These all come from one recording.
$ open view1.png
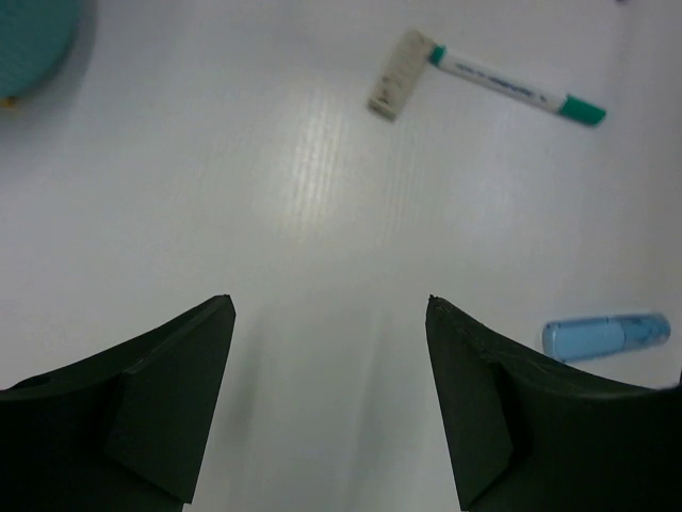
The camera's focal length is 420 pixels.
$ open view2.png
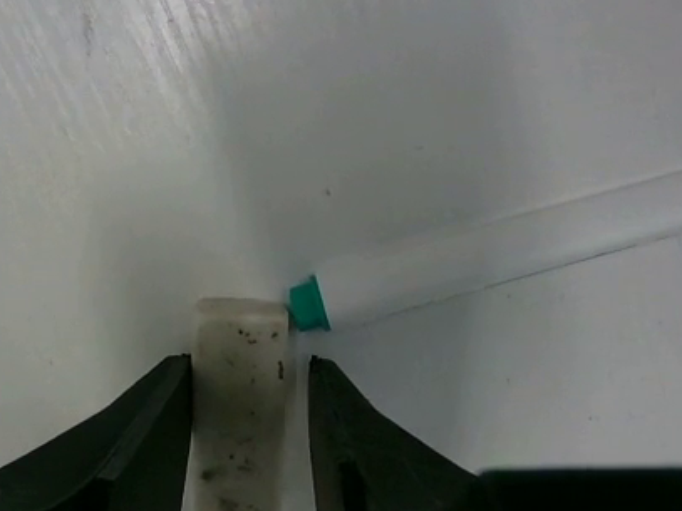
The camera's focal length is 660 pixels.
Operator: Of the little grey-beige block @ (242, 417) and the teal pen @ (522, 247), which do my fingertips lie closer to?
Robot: little grey-beige block
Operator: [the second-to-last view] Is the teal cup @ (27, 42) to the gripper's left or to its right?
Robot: left
